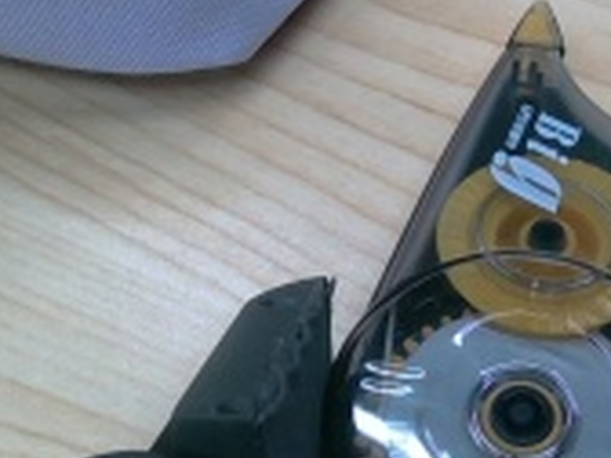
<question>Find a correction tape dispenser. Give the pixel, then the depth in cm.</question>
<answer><525, 401>, 8.2 cm</answer>
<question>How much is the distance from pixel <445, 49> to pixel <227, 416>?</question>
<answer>10.0 cm</answer>
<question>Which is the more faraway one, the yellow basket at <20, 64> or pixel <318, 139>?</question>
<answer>I'd need a view that shows the yellow basket, and this one doesn't.</answer>
